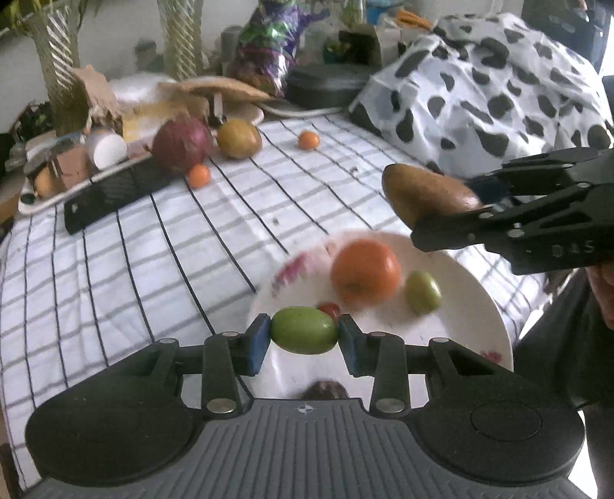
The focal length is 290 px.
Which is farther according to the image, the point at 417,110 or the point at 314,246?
the point at 417,110

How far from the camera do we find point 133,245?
25.2 centimetres

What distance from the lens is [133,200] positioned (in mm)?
290

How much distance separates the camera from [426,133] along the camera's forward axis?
1.315ft

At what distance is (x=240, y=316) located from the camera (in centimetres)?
21.6

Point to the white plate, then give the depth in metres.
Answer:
(487, 307), 0.204 metres

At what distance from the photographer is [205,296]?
226 mm

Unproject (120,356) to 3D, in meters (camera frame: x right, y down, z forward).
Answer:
(-0.144, 0.079, 0.179)

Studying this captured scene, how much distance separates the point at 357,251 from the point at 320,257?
1.70 inches

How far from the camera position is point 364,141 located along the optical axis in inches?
16.71

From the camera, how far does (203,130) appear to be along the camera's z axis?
303 millimetres

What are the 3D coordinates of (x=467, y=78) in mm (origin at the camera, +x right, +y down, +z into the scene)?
(329, -357, 424)

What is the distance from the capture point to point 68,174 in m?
0.266

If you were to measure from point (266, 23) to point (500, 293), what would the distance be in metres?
0.552

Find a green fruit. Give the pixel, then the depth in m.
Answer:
(304, 329), 0.141 m

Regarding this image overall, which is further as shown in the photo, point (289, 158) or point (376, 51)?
point (376, 51)

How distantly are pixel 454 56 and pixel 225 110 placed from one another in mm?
490

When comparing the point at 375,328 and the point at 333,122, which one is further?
the point at 333,122

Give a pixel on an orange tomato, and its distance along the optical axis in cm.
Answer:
(365, 276), 19.1 cm

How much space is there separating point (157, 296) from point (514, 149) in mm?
492
